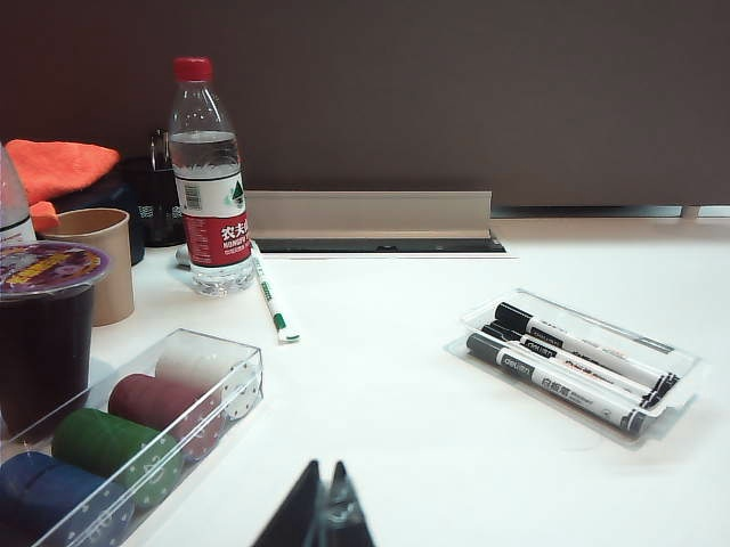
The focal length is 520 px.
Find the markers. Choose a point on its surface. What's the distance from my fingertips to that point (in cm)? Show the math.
Where the fingertips would meet: pixel (324, 482), depth ≈ 9.5 cm
Markers: pixel (570, 361), depth ≈ 39.8 cm
Ahead = object depth - fingertip depth = 39.8 - 9.5 = 30.3 cm
Right of the fingertips ≈ 16.0 cm
Down from the fingertips ≈ 2.9 cm
Distance = sqrt(ahead^2 + right^2 + down^2) = sqrt(30.3^2 + 16.0^2 + 2.9^2) = 34.4 cm
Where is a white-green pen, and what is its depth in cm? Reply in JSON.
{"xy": [272, 303], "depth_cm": 51.2}
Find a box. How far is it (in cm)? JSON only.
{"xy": [683, 362], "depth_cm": 38.3}
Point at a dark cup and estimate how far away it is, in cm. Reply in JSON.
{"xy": [46, 331], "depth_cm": 31.4}
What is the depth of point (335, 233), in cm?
71.0
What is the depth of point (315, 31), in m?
0.639
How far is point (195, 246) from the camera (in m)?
0.513
